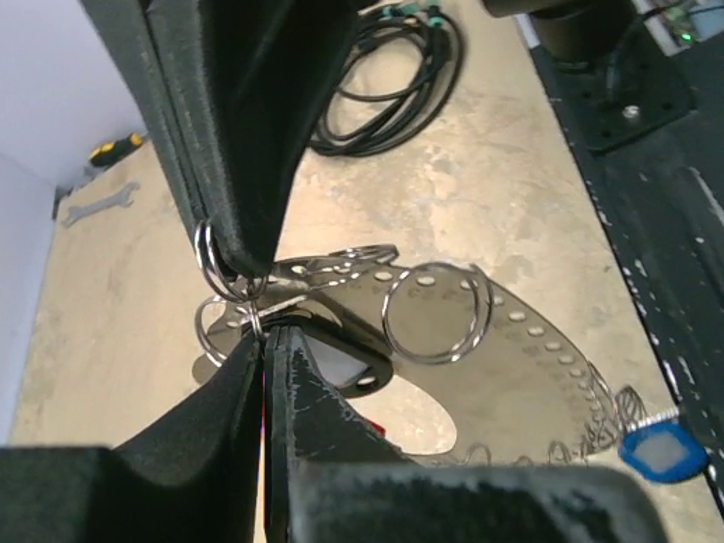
distance from camera to the blue tag at 663,451	32.5 cm
the blue tag at 663,451 breadth	3.6 cm
